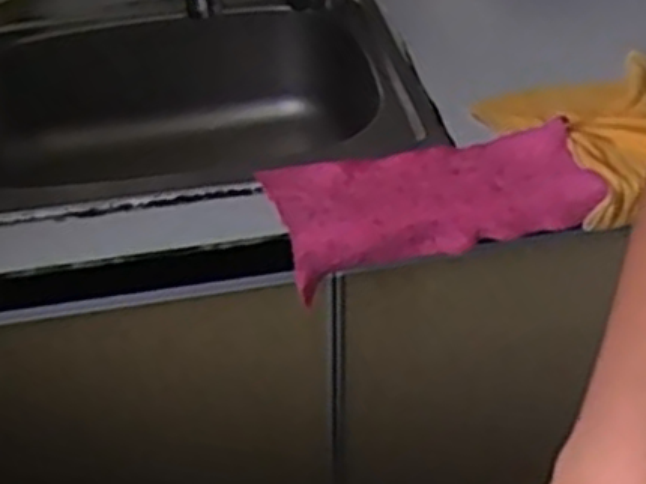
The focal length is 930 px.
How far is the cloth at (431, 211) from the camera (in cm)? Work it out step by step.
Endpoints: (293, 273), (606, 182)
Physical size ≈ 29.4 cm
Size in the image = √((606 − 293)² + (273 − 182)²) = 326 px
Depth = focal length × physical size / size in the image = 930 × 29.4 / 326 = 83.9 cm
